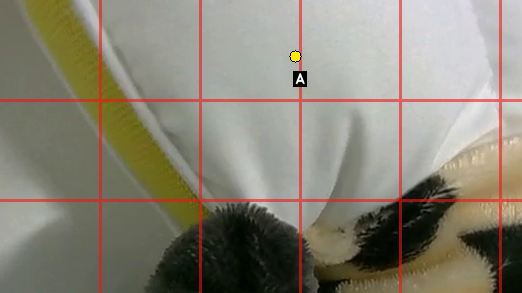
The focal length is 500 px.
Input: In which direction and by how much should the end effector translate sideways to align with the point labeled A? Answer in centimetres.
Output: 1.2 cm to the right
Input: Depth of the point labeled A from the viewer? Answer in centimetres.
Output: 12.6 cm
